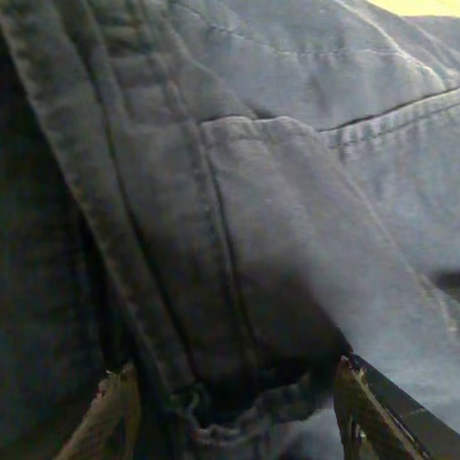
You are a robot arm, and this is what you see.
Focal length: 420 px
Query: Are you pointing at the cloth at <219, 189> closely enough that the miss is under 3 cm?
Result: Nope.
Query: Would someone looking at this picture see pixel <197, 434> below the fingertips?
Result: Yep.
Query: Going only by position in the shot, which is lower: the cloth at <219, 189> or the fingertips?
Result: The fingertips.
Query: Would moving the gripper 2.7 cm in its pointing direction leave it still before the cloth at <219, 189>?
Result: Nope.
